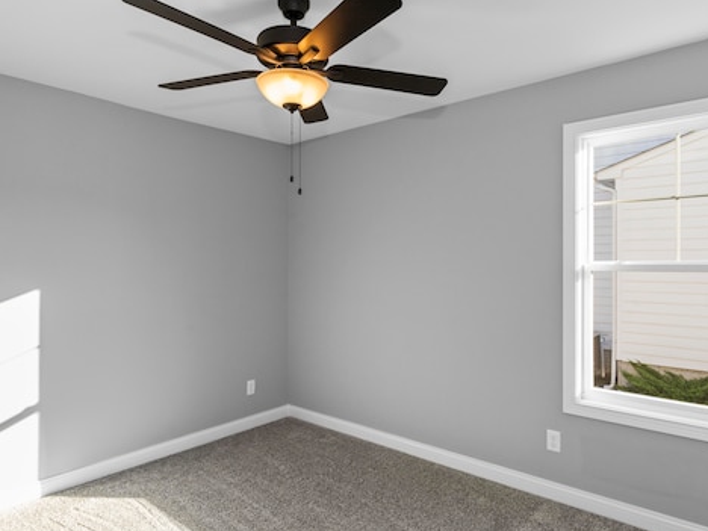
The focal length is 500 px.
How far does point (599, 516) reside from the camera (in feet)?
9.14

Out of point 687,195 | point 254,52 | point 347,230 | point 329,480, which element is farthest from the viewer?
point 347,230

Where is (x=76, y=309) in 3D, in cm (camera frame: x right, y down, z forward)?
(-178, 28, 319)

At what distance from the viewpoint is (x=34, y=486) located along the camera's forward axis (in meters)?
2.98

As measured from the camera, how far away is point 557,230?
9.83 ft

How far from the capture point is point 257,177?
4289 mm

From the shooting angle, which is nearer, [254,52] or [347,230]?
[254,52]

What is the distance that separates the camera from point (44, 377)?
9.99 feet

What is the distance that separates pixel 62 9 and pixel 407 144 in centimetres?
227

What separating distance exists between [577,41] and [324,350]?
2.92m

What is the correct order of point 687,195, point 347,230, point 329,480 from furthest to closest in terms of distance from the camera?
point 347,230 > point 329,480 > point 687,195

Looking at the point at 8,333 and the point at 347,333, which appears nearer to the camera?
the point at 8,333

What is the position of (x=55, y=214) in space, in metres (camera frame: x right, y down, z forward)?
(-1.86, -0.32, 3.10)

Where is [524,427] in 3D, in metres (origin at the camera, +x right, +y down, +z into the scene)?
(1.07, 1.02, 3.13)

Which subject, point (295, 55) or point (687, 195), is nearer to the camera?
point (295, 55)

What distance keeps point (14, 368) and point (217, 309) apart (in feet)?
4.66

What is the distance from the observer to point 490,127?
129 inches

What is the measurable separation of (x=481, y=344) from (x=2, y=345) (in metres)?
2.92

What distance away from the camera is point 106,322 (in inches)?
131

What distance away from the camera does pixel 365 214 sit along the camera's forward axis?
400 centimetres

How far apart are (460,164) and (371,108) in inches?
29.3

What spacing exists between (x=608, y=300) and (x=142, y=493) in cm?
305

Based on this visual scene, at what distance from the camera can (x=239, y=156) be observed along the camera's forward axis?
4.14 metres
